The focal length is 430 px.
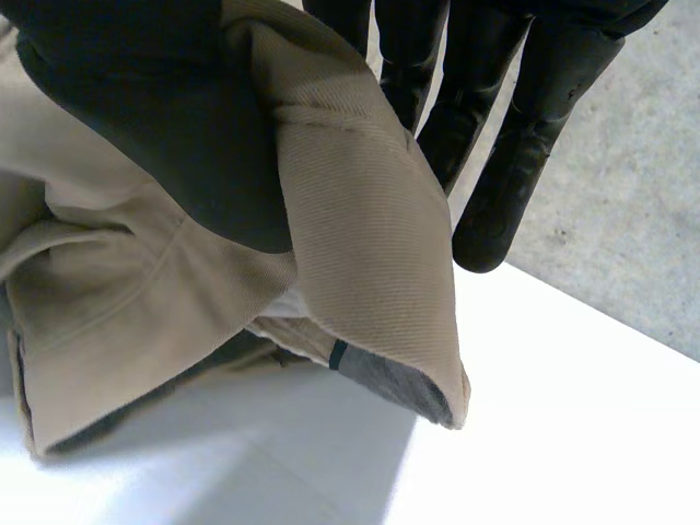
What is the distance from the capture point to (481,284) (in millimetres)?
556

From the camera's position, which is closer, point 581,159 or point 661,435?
point 661,435

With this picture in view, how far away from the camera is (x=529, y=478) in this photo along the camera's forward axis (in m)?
0.327

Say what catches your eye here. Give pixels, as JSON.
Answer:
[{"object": "thick hem", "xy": [360, 241]}]

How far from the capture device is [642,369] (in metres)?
0.510

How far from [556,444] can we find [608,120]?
43.2cm

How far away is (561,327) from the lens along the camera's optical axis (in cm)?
52.8

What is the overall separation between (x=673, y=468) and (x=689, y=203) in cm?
33.9

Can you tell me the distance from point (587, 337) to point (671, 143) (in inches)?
10.58

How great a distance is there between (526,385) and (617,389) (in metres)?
0.125

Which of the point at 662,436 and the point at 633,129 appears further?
the point at 633,129

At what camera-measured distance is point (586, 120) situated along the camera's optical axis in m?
0.577

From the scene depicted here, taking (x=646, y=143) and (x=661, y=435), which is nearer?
(x=661, y=435)

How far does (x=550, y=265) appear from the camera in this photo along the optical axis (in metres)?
0.637

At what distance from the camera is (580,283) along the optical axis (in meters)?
0.625

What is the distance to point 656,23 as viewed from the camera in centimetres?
52.3

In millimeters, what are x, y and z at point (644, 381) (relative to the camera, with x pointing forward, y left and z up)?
(490, -343, -140)

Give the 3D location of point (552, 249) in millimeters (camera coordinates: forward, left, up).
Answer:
(632, -304, 13)
